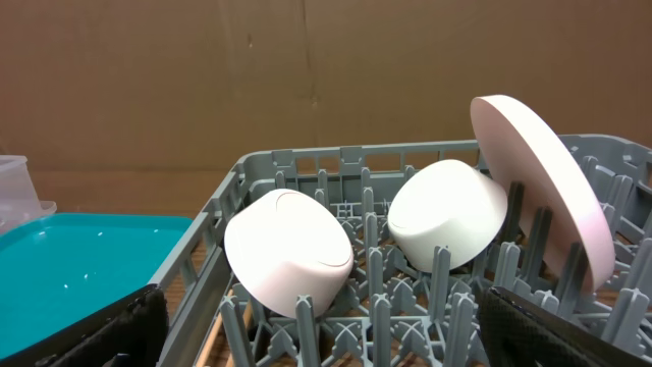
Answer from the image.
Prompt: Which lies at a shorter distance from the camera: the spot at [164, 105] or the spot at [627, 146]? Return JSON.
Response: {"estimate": "spot at [627, 146]"}

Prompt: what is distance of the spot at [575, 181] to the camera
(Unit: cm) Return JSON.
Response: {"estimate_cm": 20.6}

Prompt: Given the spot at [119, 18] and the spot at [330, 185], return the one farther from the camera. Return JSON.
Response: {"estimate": "spot at [119, 18]"}

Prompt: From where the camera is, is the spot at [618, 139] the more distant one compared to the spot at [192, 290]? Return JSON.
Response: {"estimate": true}

